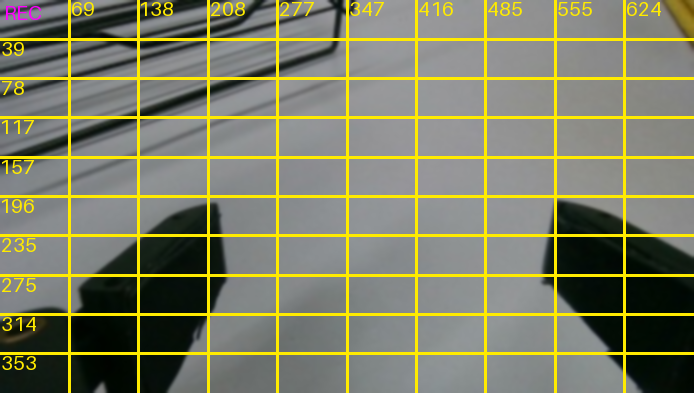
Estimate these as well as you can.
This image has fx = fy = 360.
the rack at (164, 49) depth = 24 centimetres
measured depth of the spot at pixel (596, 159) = 21 centimetres
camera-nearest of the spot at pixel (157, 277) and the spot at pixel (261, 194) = the spot at pixel (157, 277)
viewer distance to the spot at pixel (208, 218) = 8 centimetres
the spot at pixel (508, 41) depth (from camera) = 28 centimetres
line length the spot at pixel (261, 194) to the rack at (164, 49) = 14 centimetres
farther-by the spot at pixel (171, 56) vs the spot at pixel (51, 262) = 9 centimetres
